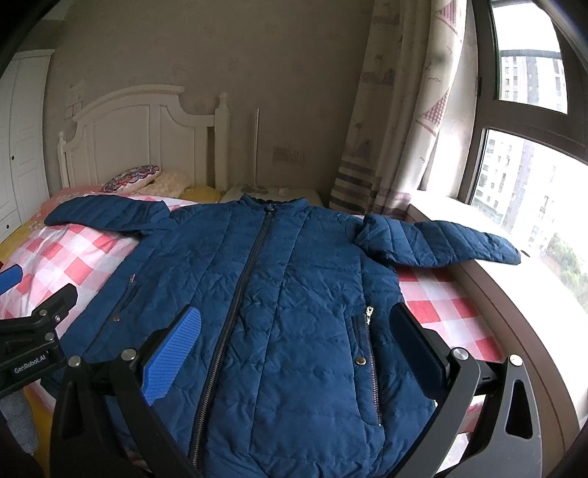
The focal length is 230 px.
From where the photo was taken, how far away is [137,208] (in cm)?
51.7

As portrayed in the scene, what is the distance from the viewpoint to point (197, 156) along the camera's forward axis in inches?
46.52

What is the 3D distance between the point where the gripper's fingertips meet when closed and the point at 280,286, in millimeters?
226

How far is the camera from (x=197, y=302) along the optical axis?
301 mm

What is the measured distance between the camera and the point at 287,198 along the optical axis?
1.181m

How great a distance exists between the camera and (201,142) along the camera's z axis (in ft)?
3.751

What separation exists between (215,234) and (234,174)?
0.911 m

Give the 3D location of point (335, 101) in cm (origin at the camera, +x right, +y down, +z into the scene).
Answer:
(23.0, -80.5, 109.4)

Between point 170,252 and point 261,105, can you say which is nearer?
point 170,252

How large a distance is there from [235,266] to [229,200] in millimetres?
809

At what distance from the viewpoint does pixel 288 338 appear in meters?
0.265

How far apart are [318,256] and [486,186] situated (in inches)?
36.17

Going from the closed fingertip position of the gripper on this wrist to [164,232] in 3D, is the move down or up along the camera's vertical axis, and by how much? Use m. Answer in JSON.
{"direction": "up", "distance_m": 0.061}

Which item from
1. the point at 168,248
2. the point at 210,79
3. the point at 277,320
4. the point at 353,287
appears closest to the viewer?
the point at 277,320

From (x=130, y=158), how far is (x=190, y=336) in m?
1.579

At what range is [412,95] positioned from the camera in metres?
0.504

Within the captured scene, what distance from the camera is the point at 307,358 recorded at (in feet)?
0.791

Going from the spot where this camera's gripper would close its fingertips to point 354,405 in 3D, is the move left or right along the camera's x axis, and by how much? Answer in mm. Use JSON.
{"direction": "right", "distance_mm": 62}

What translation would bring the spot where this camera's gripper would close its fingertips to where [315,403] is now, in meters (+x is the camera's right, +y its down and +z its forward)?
(0.020, 0.129, 0.062)

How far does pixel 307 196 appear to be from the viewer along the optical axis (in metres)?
1.240

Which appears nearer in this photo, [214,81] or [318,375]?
[318,375]

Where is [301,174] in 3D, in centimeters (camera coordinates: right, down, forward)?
(3.6, -41.5, 131.7)

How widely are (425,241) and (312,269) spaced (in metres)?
0.297

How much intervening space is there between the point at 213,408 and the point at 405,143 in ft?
2.448

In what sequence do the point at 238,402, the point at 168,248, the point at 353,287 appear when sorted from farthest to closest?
1. the point at 168,248
2. the point at 353,287
3. the point at 238,402

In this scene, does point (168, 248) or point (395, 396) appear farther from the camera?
point (168, 248)

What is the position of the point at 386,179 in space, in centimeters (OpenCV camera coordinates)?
(29.4, -20.6, 67.1)
